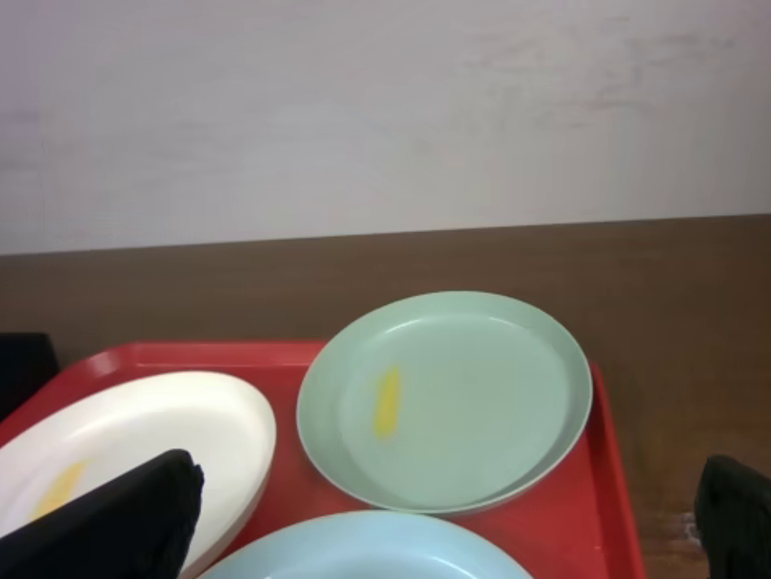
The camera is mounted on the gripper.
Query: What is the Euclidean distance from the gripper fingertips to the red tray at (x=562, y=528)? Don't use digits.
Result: Twenty centimetres.
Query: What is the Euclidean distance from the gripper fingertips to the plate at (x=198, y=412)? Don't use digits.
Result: Thirty-two centimetres.
